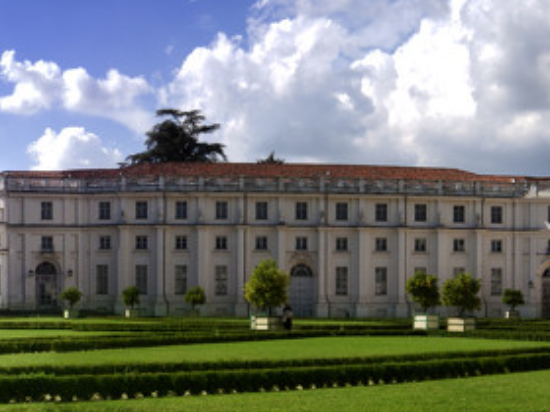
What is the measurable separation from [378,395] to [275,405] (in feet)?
9.65

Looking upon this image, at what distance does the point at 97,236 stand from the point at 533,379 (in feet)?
190

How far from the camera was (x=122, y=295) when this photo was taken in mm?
74519

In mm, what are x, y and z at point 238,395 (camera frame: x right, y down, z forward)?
(-590, 3036, 19328)

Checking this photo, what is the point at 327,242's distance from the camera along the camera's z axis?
263 ft

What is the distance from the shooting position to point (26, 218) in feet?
257

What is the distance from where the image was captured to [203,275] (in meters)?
78.7

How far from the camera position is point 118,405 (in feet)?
49.6

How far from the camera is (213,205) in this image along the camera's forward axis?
79.5 m

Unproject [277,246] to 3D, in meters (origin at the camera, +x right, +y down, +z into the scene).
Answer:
(0.16, 2.65, 79.40)

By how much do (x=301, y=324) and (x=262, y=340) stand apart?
1289 centimetres

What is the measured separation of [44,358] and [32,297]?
51887 millimetres

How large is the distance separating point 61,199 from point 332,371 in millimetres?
58876

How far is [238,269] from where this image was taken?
258 ft

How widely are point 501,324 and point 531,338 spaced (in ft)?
37.3

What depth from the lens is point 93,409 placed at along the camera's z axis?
13.9m

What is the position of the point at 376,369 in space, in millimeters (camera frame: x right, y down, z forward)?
(1875, 3052, 22516)

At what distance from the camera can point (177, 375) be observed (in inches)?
797
